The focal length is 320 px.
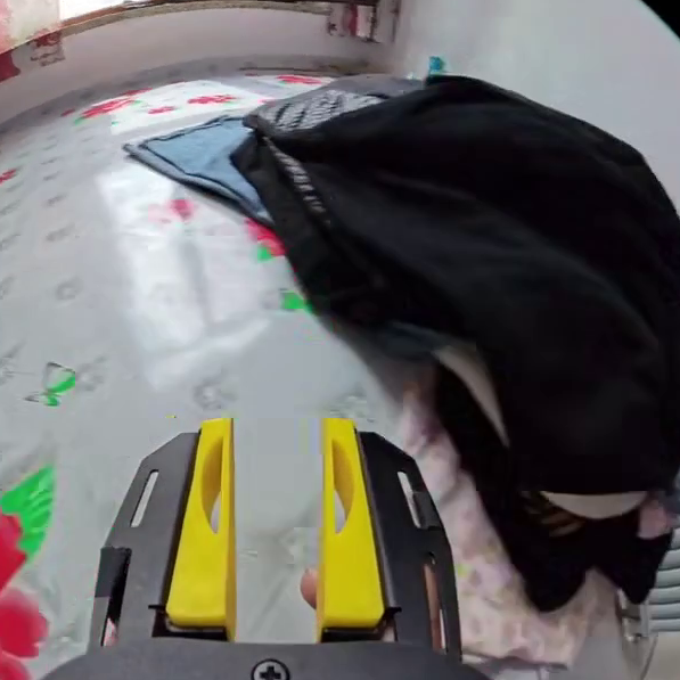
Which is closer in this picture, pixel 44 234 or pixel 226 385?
pixel 226 385

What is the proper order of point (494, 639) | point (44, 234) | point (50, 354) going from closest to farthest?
1. point (494, 639)
2. point (50, 354)
3. point (44, 234)

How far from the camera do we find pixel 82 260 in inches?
13.81

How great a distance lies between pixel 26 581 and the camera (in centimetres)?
11.8

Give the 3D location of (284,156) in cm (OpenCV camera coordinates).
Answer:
(-6.4, -26.7, 43.1)

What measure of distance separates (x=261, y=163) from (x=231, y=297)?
0.272m

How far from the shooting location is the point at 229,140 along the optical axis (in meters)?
0.586

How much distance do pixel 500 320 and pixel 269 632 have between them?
0.290 metres

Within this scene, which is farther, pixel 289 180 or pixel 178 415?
pixel 289 180

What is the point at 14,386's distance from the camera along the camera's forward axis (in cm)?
22.0

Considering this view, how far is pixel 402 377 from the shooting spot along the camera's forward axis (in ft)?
1.126

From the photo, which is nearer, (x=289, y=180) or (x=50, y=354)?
(x=50, y=354)

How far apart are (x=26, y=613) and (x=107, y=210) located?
1.878 feet

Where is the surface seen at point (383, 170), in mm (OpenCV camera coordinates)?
(52, -179, 326)

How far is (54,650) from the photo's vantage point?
0.091 metres

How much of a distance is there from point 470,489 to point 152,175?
27.66 inches

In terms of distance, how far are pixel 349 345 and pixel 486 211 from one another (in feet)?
0.626

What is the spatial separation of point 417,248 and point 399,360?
0.414ft

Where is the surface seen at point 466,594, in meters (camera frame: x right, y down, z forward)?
(0.124, 0.202, 0.210)

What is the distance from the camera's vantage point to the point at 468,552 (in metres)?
0.240

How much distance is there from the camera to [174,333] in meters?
0.306

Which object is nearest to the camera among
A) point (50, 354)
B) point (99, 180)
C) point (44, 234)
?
point (50, 354)

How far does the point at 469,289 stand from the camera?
24.5 cm
